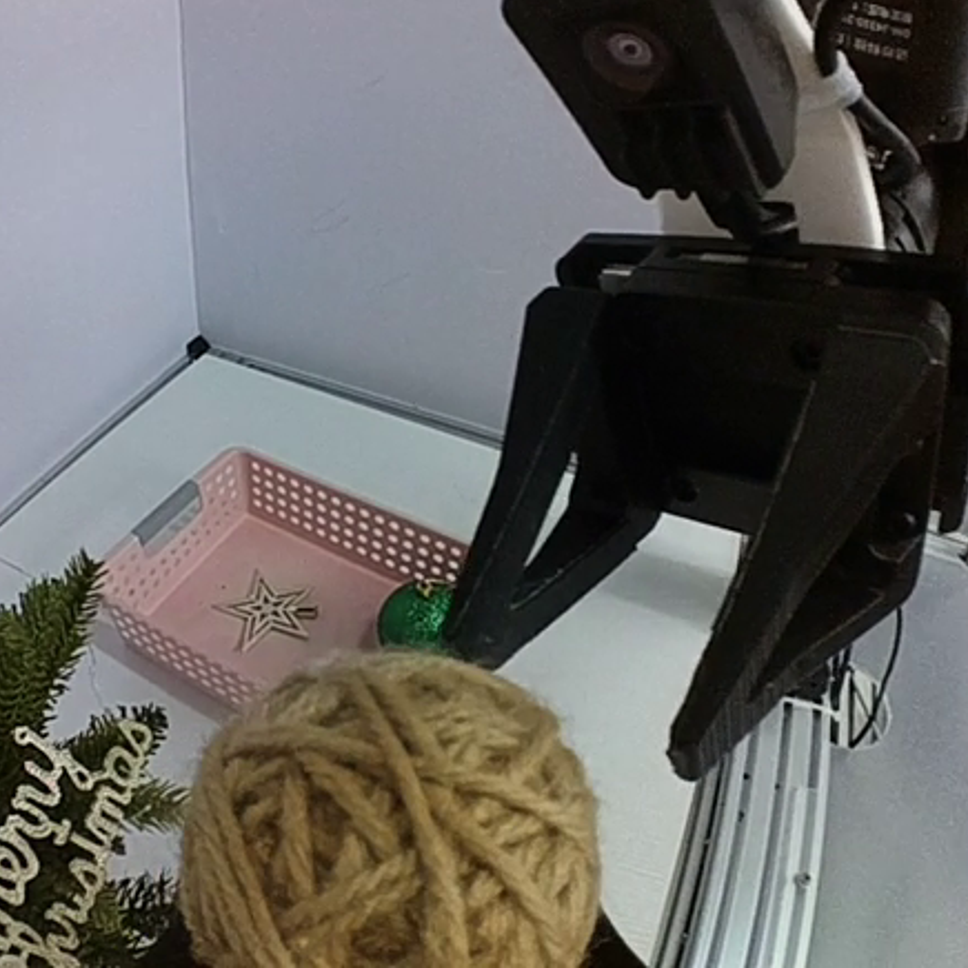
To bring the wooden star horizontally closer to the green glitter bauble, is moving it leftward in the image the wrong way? Yes
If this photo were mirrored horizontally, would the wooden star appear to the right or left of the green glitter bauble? Right
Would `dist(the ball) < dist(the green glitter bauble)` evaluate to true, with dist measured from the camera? Yes
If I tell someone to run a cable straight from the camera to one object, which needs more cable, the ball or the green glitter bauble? The green glitter bauble
